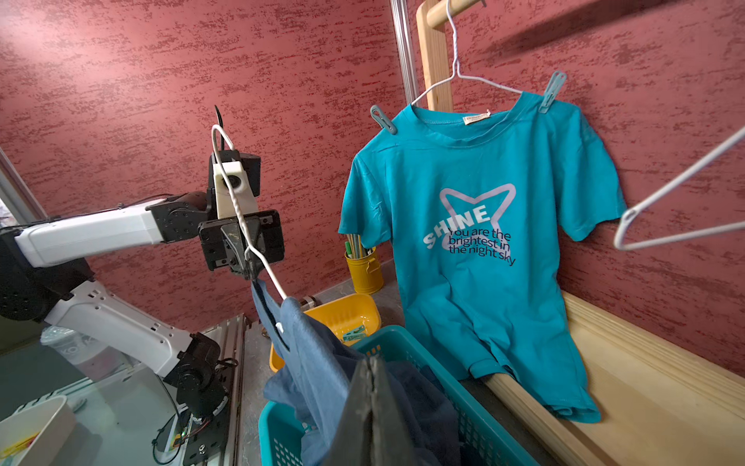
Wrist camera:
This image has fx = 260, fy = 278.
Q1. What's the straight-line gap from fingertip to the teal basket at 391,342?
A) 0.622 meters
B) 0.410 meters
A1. B)

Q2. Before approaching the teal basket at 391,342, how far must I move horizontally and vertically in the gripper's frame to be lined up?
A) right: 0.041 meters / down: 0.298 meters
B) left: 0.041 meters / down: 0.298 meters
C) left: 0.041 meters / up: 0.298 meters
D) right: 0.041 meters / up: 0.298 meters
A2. A)

